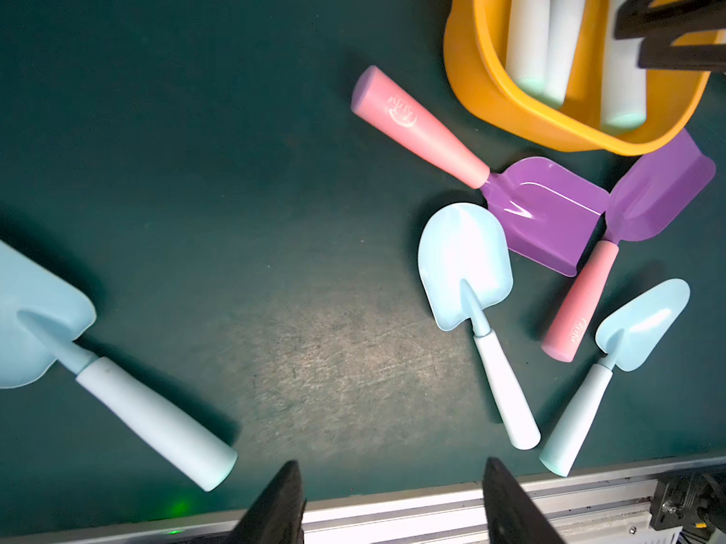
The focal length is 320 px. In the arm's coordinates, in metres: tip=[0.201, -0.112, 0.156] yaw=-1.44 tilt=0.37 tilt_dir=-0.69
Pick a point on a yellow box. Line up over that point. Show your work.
Yellow box: pixel (479, 90)
Spot straight below the gripper: (339, 305)
Offset right in the image ≈ 0.080 m
Offset up in the image ≈ 0.128 m
Image right, in the arm's axes = (cos(yaw), sin(yaw)) = (cos(-1.44), sin(-1.44)) = (0.130, -0.991)
Image up, in the arm's axes = (-sin(yaw), cos(yaw)) = (0.991, 0.130)
Move = offset right * image right + offset up * image up = 0.080 * (0.130, -0.991) + 0.128 * (0.991, 0.130) = (0.137, -0.063) m
Goal = tip + move = (0.201, -0.112) + (0.137, -0.063) = (0.338, -0.175) m
Length of the move = sqrt(0.137^2 + (-0.063)^2) = 0.151 m
Already lined up (within 0.02 m)? 0.151 >= 0.02, so no
